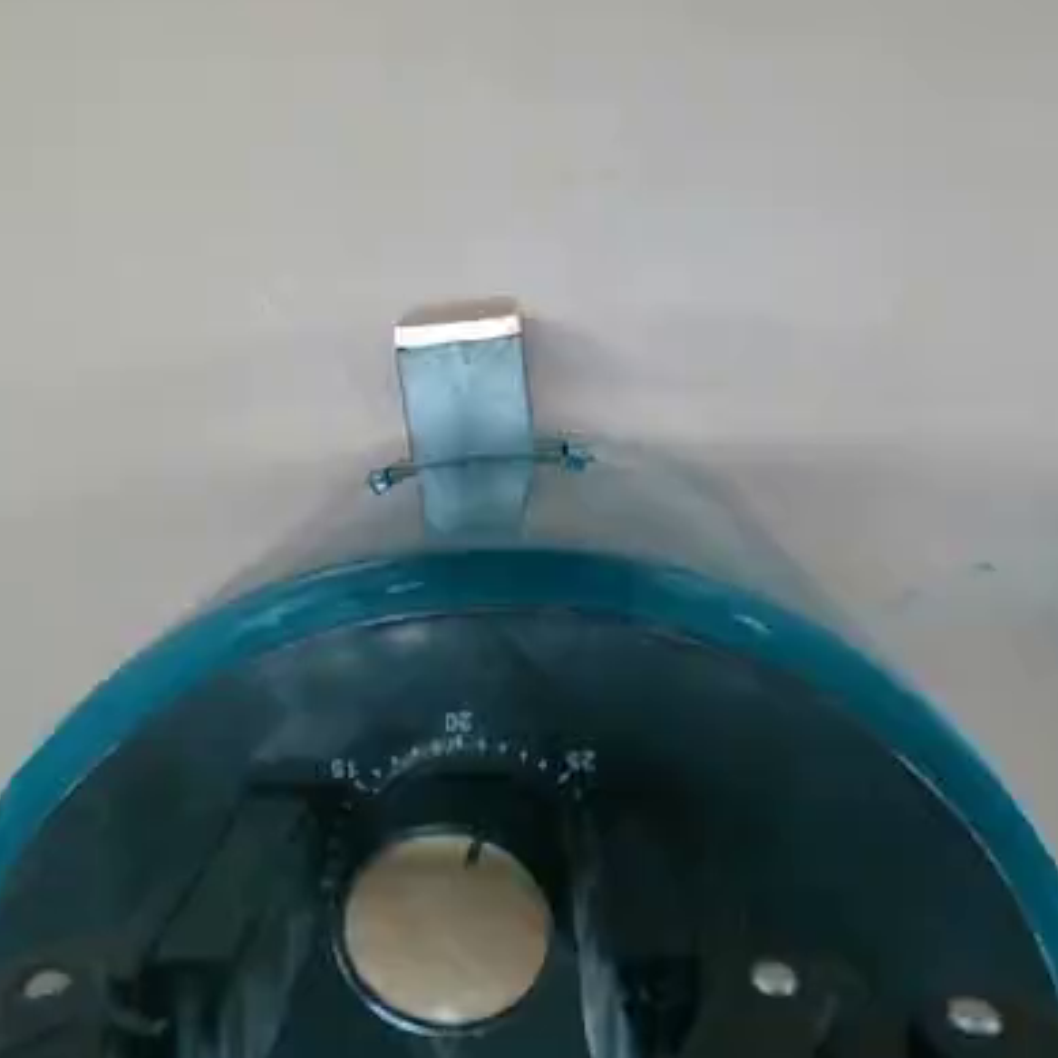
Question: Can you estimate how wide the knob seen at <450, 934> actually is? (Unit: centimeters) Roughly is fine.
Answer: Roughly 3 centimeters.

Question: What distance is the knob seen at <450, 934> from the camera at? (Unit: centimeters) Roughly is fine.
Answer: Around 15 centimeters.

